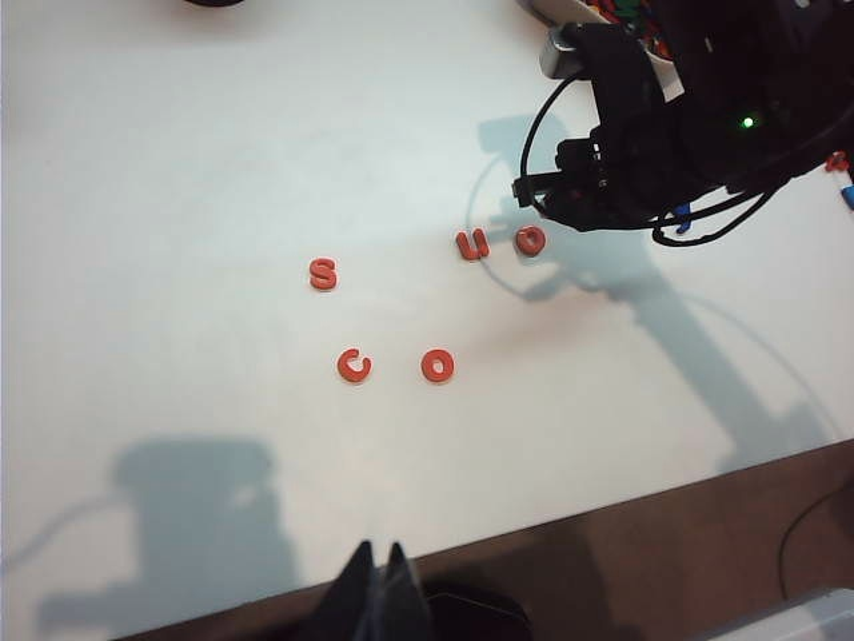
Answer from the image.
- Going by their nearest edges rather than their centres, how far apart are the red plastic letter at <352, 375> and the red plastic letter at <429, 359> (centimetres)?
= 4
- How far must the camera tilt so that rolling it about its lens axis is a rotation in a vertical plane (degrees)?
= 69
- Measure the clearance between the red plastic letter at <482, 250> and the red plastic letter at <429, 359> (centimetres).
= 8
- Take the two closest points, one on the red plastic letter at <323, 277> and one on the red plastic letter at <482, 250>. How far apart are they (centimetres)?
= 10
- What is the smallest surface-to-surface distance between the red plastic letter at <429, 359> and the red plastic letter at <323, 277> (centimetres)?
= 9
